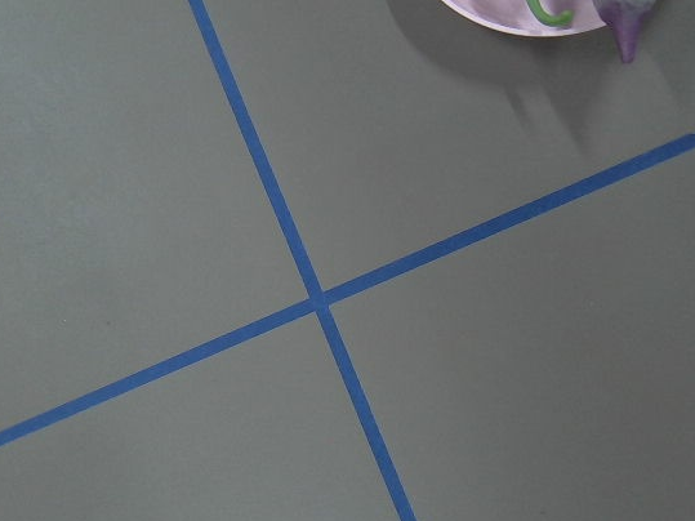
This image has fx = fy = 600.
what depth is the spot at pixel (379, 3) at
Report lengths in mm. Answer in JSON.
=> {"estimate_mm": 420}
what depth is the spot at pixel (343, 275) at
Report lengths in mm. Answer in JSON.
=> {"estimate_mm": 416}
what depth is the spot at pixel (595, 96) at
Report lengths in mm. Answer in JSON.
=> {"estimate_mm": 394}
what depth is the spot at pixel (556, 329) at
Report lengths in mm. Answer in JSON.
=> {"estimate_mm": 391}
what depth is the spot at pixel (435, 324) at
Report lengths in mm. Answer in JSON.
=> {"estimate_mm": 405}
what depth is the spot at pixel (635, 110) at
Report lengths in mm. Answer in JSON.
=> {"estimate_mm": 389}
